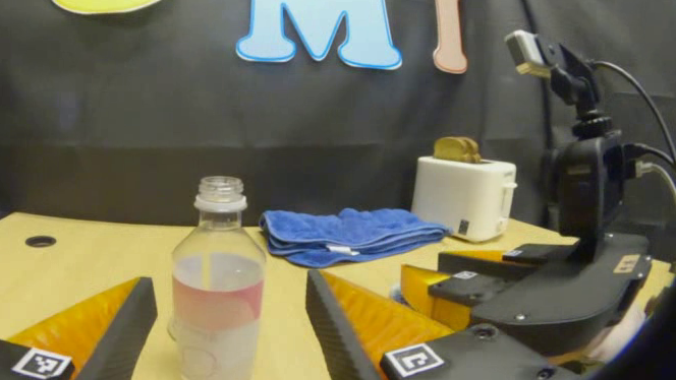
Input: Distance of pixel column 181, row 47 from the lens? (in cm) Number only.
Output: 47.0
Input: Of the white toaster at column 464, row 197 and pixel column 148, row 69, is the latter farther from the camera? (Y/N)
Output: N
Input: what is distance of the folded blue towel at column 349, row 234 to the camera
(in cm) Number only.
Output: 59.4
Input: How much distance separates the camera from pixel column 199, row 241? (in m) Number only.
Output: 0.172
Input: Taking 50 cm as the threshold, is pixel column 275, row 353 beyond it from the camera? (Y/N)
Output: N
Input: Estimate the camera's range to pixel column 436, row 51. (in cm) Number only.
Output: 68.9
